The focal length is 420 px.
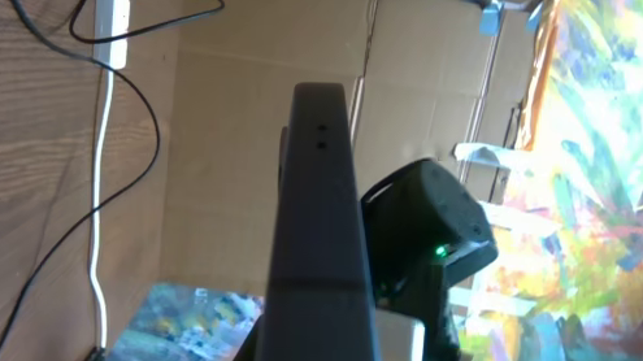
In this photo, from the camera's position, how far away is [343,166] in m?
0.09

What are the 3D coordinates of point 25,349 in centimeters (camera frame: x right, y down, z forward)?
(-33.4, 19.1, 44.7)

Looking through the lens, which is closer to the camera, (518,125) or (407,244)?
(407,244)

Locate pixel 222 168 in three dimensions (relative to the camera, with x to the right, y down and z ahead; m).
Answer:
(-0.245, -0.030, 1.031)

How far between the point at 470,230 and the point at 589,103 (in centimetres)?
104.4

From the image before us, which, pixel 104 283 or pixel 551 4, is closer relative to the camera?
pixel 104 283

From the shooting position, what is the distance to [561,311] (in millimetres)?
1218

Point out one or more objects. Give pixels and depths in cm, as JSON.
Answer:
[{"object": "phone", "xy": [318, 239], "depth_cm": 7.7}, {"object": "socket", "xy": [117, 0], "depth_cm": 53.8}]

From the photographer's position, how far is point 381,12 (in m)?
0.99

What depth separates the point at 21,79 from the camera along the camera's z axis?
0.39 metres

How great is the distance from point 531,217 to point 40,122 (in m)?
1.12

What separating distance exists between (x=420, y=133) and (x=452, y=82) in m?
0.14

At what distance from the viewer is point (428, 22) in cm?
100.6

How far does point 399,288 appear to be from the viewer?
0.25 meters

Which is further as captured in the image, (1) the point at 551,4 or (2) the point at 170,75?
(1) the point at 551,4

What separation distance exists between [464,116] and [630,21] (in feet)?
1.46

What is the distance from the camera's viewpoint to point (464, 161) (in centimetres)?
108.8

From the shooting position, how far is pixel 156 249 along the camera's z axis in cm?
98.6
